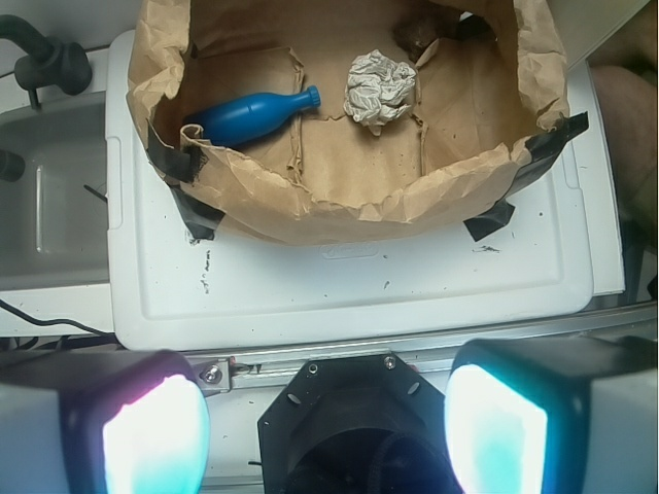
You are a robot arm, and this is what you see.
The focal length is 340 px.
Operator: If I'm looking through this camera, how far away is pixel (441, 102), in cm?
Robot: Its depth is about 29.1 cm.
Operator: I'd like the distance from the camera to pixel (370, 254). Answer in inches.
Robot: Pixel (370, 254) sits about 11.6 in away.
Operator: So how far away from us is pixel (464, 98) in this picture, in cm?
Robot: Depth: 28.6 cm.
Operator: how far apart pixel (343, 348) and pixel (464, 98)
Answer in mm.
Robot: Close to 241 mm.
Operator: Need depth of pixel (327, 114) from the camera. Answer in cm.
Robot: Depth: 29.5 cm.
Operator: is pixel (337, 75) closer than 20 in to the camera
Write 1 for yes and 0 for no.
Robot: 1
